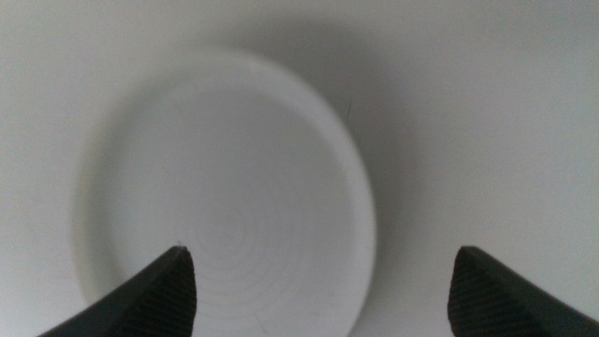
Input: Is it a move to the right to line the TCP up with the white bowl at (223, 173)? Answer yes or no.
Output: no
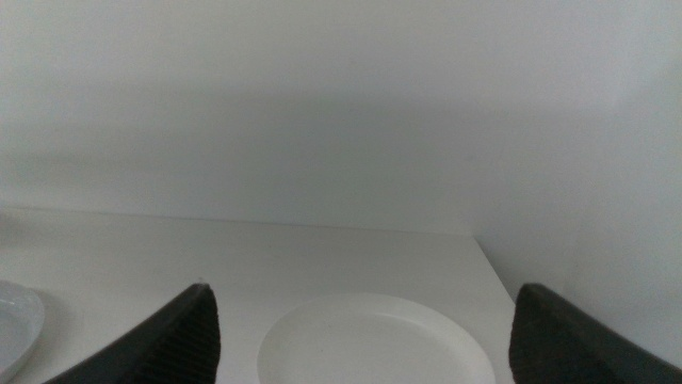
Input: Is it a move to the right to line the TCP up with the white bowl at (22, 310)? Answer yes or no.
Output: no
